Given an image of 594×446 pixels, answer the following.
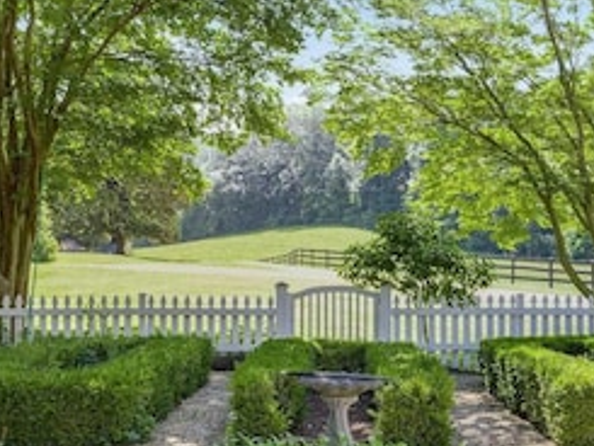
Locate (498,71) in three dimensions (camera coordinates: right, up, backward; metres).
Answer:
(3.05, 2.25, -12.35)

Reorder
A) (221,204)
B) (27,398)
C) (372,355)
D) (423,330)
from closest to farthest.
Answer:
(27,398), (372,355), (423,330), (221,204)

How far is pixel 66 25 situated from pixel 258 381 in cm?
591

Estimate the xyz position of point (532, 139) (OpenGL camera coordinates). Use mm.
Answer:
(3812, 1332, -13074)

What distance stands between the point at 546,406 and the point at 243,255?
38425 millimetres

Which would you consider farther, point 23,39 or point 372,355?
point 23,39

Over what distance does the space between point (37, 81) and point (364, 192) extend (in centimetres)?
4109

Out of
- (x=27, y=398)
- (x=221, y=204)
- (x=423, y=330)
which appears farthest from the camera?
(x=221, y=204)

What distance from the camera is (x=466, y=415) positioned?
8.26 m

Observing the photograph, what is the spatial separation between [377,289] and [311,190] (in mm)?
42803

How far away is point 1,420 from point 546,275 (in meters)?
24.0

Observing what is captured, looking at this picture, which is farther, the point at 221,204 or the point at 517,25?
the point at 221,204

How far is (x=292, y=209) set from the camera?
5592 centimetres

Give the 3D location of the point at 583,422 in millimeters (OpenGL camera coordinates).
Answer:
(2338, -1628, -6321)

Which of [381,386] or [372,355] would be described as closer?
[381,386]

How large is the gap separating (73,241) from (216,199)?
1109cm

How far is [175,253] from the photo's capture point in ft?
155

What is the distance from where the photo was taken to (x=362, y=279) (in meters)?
13.0

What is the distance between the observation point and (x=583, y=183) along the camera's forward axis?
497 inches

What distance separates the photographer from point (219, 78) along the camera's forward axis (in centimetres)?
1274

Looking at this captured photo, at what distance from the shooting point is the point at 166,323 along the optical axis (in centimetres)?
1212

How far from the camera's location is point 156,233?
144 ft

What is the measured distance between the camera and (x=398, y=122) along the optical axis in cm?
1295
